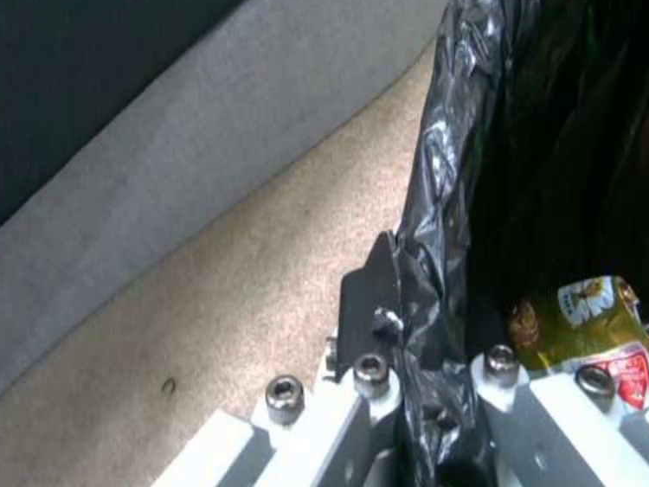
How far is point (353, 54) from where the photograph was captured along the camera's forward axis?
0.538m

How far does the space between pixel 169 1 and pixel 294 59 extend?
15.5 cm

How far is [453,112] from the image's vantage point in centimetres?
12.1

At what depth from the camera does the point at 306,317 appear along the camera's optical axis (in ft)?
1.538

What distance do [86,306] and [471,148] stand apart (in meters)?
0.562

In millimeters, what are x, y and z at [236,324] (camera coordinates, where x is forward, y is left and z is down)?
(496, 101, 72)

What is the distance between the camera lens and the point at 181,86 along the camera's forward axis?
17.26 inches

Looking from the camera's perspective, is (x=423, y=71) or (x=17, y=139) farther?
(x=423, y=71)

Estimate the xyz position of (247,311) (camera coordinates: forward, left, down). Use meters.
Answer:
(0.499, 0.090, 0.061)

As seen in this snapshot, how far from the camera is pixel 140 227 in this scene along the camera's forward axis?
0.522 meters

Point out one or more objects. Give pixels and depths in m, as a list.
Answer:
- yellow wrapper [587, 321]: 0.218 m

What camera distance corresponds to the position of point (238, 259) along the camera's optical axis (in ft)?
1.767

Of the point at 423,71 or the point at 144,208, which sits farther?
the point at 423,71

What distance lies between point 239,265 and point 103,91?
0.216 metres

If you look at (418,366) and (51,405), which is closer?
(418,366)

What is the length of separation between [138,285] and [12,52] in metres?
0.293

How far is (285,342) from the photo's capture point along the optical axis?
463 millimetres

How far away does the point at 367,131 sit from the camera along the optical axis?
576 mm
